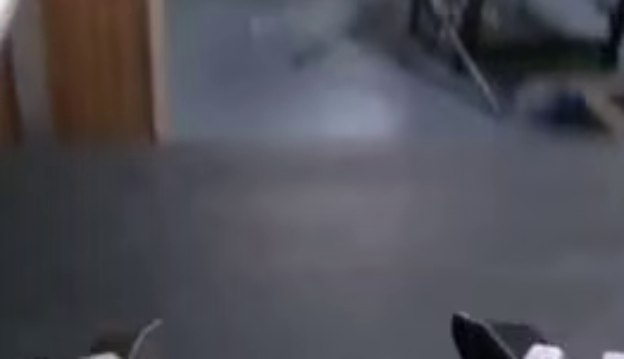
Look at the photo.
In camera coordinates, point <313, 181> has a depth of 43.1cm.
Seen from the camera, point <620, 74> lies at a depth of 240.3cm.
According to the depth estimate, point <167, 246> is 37.9cm from the camera.
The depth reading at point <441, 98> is 227.6cm.
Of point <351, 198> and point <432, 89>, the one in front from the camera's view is point <351, 198>.
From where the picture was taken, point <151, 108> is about 92.8cm away.
